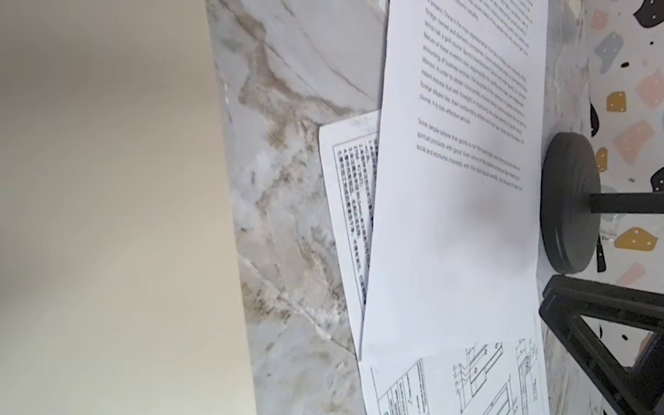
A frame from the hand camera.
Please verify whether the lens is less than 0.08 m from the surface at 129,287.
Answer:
no
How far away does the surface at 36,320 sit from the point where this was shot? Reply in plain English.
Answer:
Roughly 0.125 m.
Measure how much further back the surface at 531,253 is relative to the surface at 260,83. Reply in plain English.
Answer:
Looks like 0.188 m.
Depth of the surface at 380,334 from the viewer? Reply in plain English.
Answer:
Depth: 0.231 m.
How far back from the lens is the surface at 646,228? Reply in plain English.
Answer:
Depth: 0.515 m.
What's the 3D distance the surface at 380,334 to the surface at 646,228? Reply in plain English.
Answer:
Approximately 0.426 m.
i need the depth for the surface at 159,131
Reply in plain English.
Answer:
About 0.147 m.
